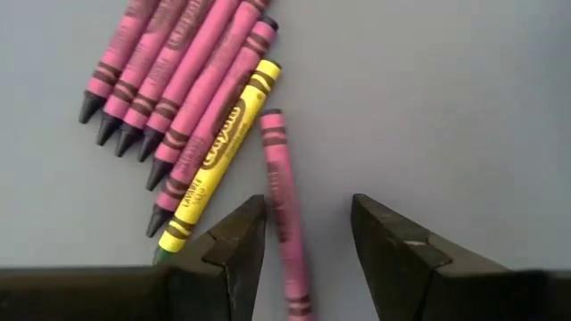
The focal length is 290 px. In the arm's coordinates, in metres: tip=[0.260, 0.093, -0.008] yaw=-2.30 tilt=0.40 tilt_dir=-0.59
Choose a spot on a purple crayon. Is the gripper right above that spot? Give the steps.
Purple crayon: pixel (284, 191)
Where the gripper would land: (312, 209)
Gap right in the picture ≈ -0.011 m
Gap up in the picture ≈ 0.008 m
Picture right, in the arm's axes = (cos(yaw), sin(yaw)) = (cos(-2.30), sin(-2.30)) = (-0.666, -0.746)
Picture up, in the arm's axes = (-sin(yaw), cos(yaw)) = (0.746, -0.666)
Move = gap right * picture right + gap up * picture up = -0.011 * (-0.666, -0.746) + 0.008 * (0.746, -0.666) = (0.013, 0.003) m
New position = tip + move = (0.260, 0.093) + (0.013, 0.003) = (0.273, 0.096) m
Distance to move = sqrt(0.013^2 + 0.003^2) = 0.013 m
Lined up (within 0.02 m)? 0.013 < 0.02, so yes
